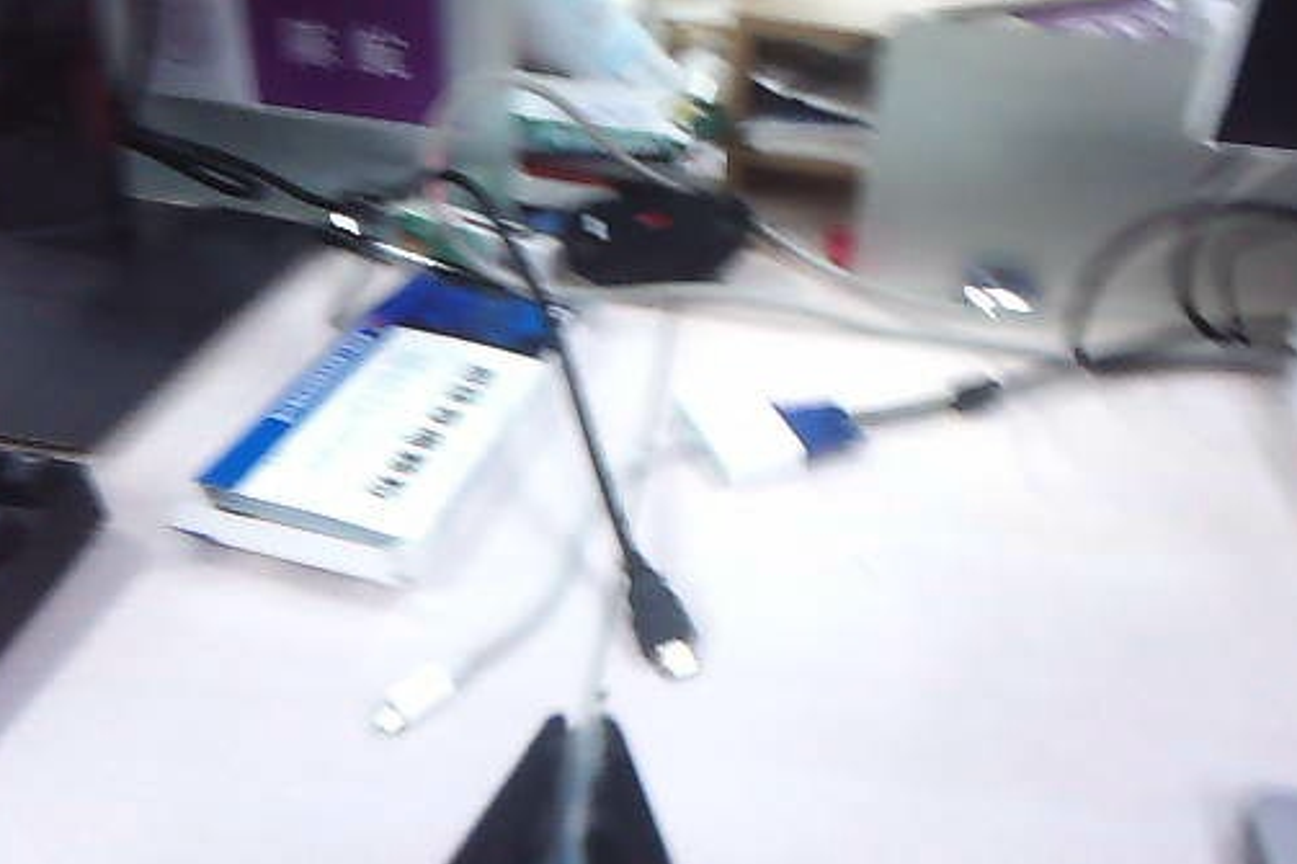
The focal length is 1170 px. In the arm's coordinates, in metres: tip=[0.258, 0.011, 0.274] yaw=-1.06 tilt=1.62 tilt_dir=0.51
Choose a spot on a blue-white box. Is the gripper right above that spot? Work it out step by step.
Blue-white box: at (380, 429)
Where the gripper would land: below the image
Error right in the image ~ -0.117 m
Error up in the image ~ 0.350 m
Image right, in the arm's axes = (cos(yaw), sin(yaw)) = (cos(-1.06), sin(-1.06)) = (0.489, -0.872)
Image up, in the arm's axes = (-sin(yaw), cos(yaw)) = (0.872, 0.489)
Move = error right * image right + error up * image up = -0.117 * (0.489, -0.872) + 0.350 * (0.872, 0.489) = (0.248, 0.273) m
Target = tip + move = (0.258, 0.011) + (0.248, 0.273) = (0.506, 0.284) m
Distance to move = sqrt(0.248**2 + 0.273**2) = 0.369 m
Lined up (within 0.02 m)? 0.369 >= 0.02, so no
